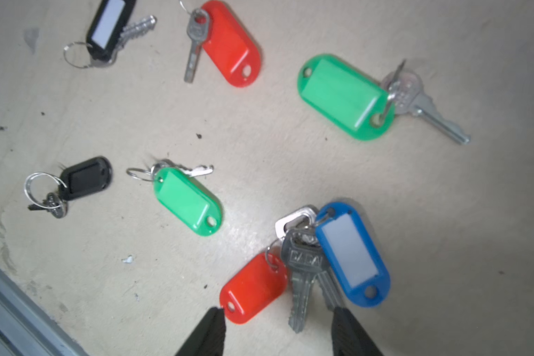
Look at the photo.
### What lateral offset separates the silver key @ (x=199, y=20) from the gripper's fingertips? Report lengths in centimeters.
4.4 cm left

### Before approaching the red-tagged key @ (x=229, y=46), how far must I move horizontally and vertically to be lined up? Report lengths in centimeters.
2.6 cm left, 9.6 cm up

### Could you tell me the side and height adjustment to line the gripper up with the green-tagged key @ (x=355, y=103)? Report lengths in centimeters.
3.4 cm right, 7.3 cm up

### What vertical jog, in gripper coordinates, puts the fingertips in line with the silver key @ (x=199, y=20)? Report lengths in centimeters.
10.8 cm up

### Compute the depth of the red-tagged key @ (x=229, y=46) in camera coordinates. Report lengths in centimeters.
~12.4 cm

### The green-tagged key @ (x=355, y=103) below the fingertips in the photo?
no

